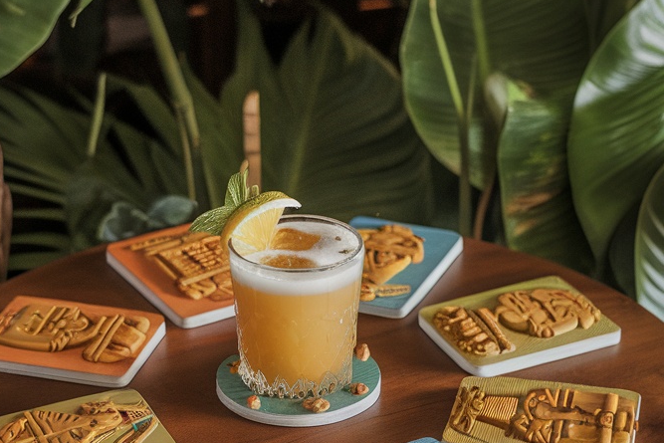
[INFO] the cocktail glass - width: 7.7cm
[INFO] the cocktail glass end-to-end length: 11.3cm
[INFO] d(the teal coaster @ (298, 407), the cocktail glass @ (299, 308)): 6.4cm
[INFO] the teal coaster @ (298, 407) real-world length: 9.9cm
